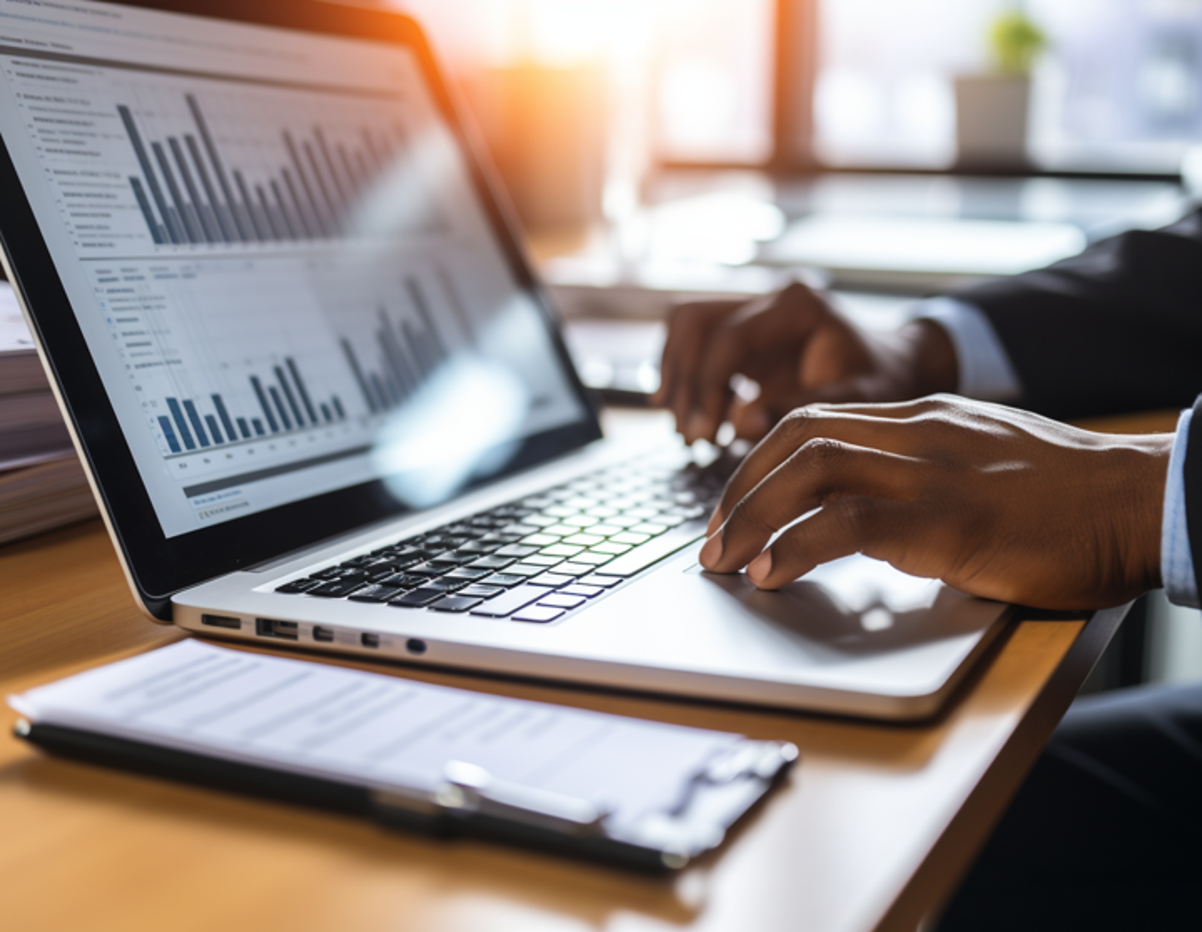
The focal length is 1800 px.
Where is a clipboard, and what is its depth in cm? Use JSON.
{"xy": [438, 789], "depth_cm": 49.3}
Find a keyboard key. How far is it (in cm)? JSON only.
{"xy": [655, 550], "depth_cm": 71.0}
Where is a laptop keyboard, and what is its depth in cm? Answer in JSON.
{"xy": [533, 547], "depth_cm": 71.8}
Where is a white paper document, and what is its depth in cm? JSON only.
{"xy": [374, 725], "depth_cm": 52.6}
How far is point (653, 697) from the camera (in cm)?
58.4
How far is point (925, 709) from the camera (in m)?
0.556
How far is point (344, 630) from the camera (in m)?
0.623
